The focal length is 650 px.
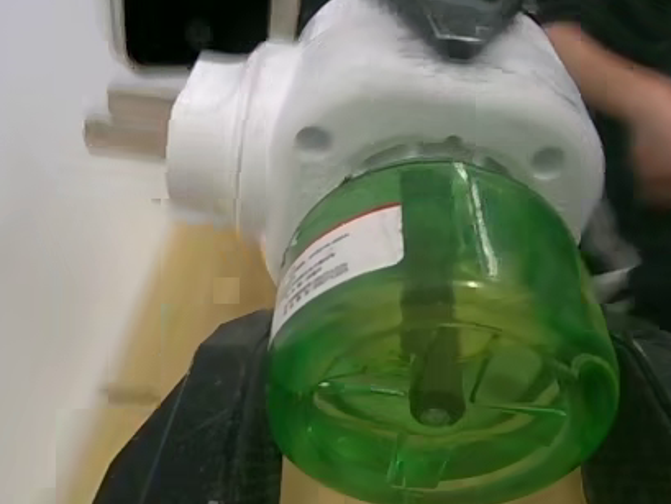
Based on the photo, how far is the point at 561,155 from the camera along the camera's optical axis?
0.089m

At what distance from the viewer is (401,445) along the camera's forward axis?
3.07 inches

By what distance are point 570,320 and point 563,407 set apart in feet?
0.037

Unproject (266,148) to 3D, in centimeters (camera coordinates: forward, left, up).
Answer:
(10.3, 1.1, 1.6)

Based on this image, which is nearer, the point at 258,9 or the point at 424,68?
the point at 424,68

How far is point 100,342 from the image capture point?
442mm

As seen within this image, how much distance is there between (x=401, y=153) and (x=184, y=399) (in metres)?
0.043

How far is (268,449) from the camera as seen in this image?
0.077 meters

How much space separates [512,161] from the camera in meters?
0.087

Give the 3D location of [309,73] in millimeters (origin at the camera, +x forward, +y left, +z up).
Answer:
(100, 4, 27)

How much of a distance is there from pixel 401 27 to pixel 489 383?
0.058 meters

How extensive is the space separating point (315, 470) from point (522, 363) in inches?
1.17

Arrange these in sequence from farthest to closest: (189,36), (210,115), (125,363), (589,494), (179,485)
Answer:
(125,363)
(189,36)
(210,115)
(589,494)
(179,485)

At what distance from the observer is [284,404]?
7.5 cm

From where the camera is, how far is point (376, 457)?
7.9 centimetres

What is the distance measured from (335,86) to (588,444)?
57mm

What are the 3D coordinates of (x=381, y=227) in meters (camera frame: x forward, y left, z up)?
(0.075, -0.005, 0.003)

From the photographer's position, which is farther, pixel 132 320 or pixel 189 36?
pixel 132 320

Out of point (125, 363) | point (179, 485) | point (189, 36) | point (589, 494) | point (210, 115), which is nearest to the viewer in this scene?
point (179, 485)

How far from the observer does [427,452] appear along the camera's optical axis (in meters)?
0.078

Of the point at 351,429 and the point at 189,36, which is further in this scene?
the point at 189,36

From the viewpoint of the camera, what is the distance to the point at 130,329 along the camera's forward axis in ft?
1.599
